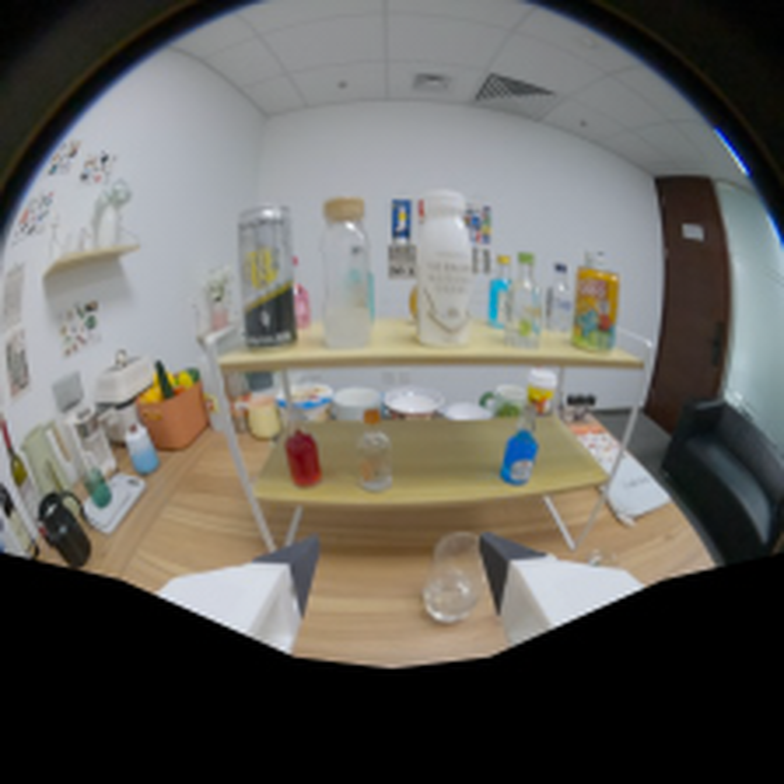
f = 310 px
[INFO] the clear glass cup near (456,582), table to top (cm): 13.2
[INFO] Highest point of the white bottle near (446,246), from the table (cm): 46.9
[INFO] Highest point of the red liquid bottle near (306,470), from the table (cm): 22.6
